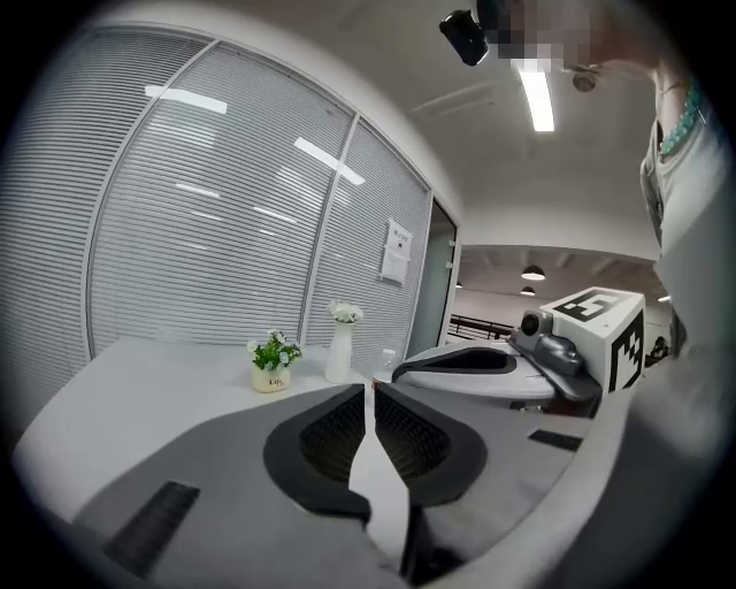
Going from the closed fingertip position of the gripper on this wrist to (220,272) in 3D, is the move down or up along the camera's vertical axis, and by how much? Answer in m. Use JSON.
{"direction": "up", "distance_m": 0.160}

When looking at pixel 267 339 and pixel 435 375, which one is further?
pixel 267 339

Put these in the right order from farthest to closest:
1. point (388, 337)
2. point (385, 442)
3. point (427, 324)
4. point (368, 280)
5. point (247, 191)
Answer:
point (427, 324) > point (388, 337) > point (368, 280) > point (247, 191) > point (385, 442)

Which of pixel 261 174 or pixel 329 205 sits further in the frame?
pixel 329 205

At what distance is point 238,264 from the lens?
695 mm

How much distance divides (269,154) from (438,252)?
2.373 m

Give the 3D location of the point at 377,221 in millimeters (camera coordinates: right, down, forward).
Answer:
(68, -571, 1273)

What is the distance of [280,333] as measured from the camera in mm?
517

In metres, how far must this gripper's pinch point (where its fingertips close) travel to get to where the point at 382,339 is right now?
1.392

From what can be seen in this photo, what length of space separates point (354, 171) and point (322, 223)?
49.7 centimetres

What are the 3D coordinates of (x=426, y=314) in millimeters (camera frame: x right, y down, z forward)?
(826, 278, 2434)

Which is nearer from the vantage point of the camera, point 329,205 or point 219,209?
point 219,209

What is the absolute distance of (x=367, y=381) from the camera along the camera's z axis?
0.673 meters

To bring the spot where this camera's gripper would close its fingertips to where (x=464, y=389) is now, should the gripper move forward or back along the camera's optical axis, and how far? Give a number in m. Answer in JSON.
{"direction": "back", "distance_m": 0.025}

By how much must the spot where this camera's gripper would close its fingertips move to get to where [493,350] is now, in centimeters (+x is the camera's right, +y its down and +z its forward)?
(9.7, -0.7, 1.5)

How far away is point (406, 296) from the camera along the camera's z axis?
1634 millimetres

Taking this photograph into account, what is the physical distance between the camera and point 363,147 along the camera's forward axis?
108.3 centimetres

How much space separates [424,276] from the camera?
2.486m

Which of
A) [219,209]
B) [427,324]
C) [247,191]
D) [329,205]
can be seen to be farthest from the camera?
[427,324]

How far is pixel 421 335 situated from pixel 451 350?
2459mm

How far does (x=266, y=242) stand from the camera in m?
0.773

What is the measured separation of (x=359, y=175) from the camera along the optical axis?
109.5 cm

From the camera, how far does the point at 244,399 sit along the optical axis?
15.00 inches

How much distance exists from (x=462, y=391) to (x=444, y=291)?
8.301 feet

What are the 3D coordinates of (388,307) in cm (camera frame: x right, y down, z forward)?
(16.3, 10.5, 146.8)

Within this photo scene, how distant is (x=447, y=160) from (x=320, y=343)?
2.854m

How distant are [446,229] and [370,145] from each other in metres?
1.766
